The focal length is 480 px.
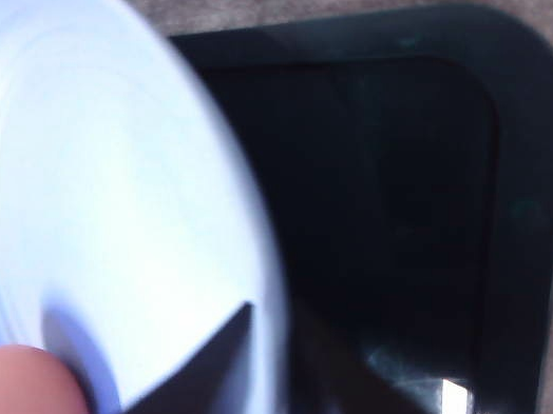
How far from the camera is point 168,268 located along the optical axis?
0.500 feet

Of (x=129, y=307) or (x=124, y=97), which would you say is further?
(x=129, y=307)

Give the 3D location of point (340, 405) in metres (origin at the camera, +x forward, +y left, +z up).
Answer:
(0.076, -0.010, -0.031)

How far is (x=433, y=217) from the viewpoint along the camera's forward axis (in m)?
0.106

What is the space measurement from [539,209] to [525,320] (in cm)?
2.4

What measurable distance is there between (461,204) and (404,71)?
31mm

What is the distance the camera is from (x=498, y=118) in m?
0.094

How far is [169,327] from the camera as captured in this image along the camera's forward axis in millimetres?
157

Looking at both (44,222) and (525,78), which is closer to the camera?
(525,78)

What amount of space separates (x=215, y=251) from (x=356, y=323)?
44mm

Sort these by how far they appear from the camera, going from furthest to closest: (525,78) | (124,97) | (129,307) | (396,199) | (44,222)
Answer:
(44,222)
(129,307)
(124,97)
(396,199)
(525,78)

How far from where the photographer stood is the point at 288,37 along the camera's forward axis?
0.379 feet

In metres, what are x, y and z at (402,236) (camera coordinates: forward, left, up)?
(0.111, -0.029, -0.007)

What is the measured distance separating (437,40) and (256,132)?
5.2 cm

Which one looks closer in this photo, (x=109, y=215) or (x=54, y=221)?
(x=109, y=215)

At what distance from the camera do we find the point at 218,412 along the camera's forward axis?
0.077 m

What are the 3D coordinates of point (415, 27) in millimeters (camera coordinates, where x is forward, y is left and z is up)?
(97, -28, 36)

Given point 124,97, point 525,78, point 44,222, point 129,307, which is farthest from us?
point 44,222

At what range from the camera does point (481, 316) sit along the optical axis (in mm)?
104

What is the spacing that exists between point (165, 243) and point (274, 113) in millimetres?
57

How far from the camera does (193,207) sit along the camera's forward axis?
0.458 ft

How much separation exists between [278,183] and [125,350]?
9.2 centimetres

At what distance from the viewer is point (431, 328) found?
11.1 centimetres
